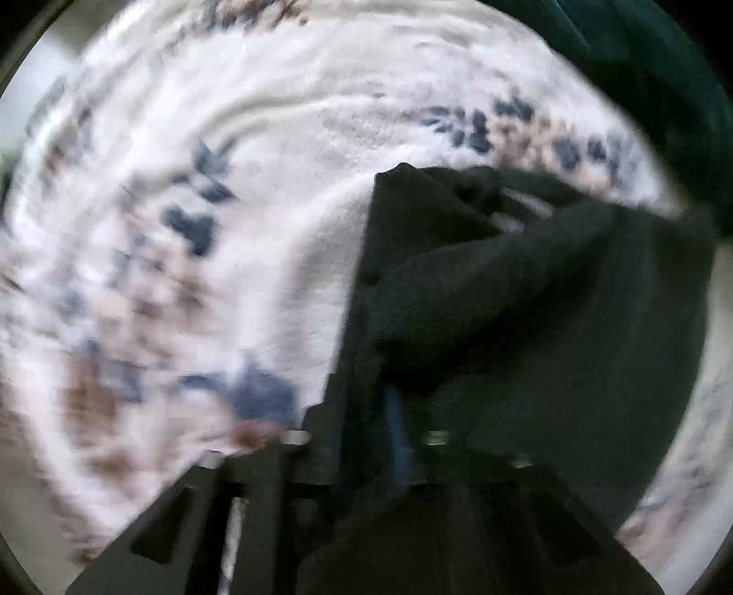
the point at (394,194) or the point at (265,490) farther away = point at (394,194)
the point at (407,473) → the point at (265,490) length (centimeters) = 4
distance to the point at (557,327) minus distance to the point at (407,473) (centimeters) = 5
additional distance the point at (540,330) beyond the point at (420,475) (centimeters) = 5
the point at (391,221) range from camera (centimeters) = 14
